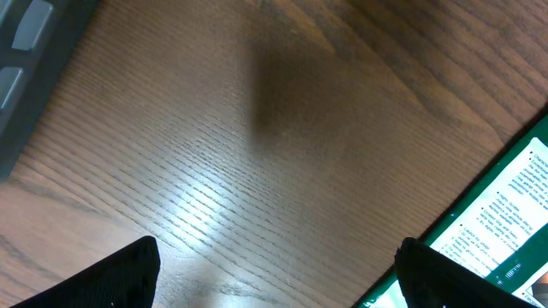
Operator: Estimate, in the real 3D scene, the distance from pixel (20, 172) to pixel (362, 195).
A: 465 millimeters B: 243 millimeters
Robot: B: 243 millimeters
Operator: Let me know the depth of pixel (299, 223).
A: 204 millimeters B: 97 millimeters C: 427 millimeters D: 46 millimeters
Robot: A: 204 millimeters
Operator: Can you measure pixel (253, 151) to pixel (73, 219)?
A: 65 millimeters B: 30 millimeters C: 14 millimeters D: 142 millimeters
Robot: D: 142 millimeters
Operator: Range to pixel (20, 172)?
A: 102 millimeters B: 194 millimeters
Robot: B: 194 millimeters
